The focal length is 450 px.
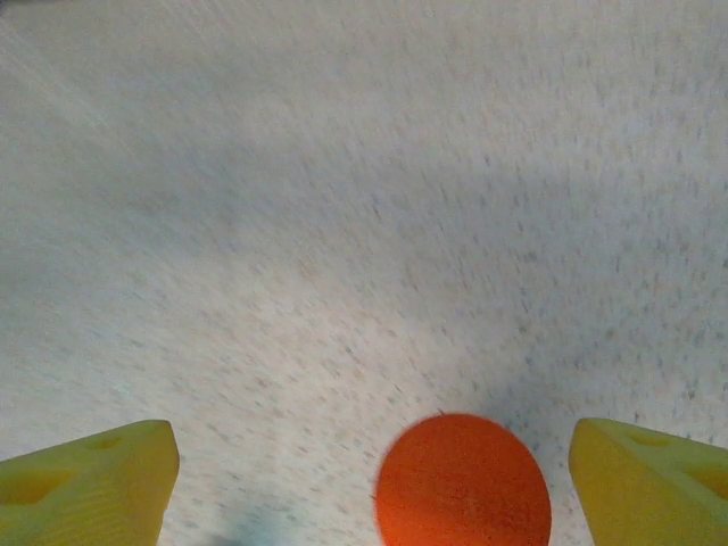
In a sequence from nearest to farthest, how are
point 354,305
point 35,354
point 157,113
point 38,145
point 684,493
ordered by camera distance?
point 684,493 → point 354,305 → point 35,354 → point 157,113 → point 38,145

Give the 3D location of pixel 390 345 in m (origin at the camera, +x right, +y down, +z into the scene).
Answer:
(0.015, 0.040, 0.264)

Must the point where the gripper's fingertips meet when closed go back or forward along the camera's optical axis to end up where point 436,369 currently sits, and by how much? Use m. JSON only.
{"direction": "forward", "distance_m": 0.158}

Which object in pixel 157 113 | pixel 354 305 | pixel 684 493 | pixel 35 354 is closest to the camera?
pixel 684 493

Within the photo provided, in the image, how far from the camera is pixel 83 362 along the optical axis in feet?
1.059

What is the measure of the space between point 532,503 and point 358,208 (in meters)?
0.222

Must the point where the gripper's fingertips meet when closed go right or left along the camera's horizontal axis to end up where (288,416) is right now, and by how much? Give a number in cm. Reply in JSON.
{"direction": "left", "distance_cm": 4.7}

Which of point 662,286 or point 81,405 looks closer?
point 662,286

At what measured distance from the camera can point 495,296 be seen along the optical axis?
25.8 cm

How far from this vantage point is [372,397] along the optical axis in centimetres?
25.5

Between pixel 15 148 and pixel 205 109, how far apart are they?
0.228 m

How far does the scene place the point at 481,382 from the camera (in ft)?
0.793

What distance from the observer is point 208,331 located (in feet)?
0.994

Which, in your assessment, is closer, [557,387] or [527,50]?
[557,387]

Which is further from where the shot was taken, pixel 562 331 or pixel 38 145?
pixel 38 145

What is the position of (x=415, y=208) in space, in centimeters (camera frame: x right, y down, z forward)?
(3.3, -4.6, 29.5)

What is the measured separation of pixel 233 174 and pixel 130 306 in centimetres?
12.8

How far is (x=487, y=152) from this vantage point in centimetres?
29.6

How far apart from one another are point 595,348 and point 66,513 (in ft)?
0.773

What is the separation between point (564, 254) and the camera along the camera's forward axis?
0.256m

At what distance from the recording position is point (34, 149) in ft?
1.457

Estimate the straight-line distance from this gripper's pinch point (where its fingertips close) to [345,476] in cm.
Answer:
16.7

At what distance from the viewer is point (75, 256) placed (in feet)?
1.207

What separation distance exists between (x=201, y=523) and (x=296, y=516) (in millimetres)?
59

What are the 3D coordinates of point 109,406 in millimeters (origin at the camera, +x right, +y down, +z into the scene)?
(-175, 88, 302)

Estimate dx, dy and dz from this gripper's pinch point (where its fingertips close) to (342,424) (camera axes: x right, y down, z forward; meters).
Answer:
(-0.014, 0.049, 0.161)

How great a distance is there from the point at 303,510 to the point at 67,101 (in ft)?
1.544
